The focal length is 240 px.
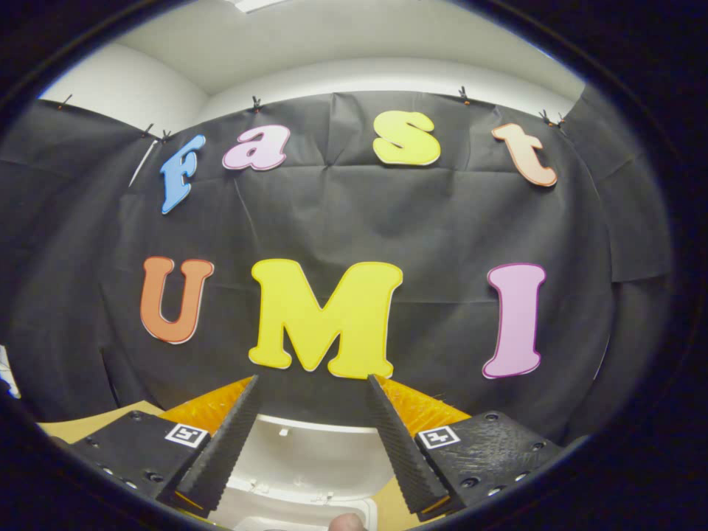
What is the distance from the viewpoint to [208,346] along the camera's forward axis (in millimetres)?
503

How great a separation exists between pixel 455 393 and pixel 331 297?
38.5cm

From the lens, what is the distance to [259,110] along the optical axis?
2.141ft

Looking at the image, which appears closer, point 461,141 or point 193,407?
point 193,407

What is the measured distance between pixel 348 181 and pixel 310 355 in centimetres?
48.3

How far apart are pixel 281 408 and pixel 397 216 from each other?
600 mm

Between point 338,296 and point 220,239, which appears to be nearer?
point 338,296

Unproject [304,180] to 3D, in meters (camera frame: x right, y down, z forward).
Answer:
(-0.125, -0.257, 0.575)

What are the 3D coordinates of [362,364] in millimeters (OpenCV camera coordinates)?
(24, 242, 468)

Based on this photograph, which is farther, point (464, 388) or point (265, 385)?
point (265, 385)

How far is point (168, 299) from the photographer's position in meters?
0.54

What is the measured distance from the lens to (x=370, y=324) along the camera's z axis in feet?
1.58

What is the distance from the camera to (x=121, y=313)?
1.693ft

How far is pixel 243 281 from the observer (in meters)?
0.54

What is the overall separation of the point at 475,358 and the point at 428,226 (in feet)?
1.16

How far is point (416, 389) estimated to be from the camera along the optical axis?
439 millimetres

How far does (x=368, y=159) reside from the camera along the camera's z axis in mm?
567
